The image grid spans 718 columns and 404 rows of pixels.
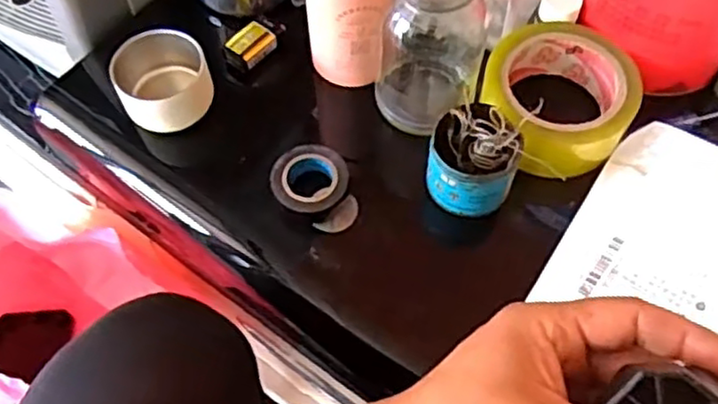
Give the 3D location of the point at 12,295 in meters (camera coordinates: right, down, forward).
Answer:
(-0.440, 0.117, 0.883)

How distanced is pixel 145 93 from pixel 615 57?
347 mm

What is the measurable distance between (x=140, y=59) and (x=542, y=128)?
11.50 inches

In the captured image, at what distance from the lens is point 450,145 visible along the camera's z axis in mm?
466

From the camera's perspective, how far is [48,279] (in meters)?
0.912

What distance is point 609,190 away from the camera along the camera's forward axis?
1.559 feet

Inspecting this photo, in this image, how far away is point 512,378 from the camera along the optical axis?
0.261m

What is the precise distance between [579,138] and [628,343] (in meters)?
0.213

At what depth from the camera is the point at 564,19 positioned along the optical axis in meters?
0.506

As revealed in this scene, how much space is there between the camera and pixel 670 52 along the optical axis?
47.6 centimetres

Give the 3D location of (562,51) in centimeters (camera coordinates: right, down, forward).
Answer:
(14.9, -11.1, 50.7)

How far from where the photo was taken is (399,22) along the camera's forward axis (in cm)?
44.0

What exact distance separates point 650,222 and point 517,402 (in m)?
0.251

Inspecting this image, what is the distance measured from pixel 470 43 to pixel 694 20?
146mm

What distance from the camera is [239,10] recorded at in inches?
22.31

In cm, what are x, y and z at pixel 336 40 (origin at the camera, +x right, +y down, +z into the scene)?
(-1.5, -11.4, 48.5)

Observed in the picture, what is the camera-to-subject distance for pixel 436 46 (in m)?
0.446
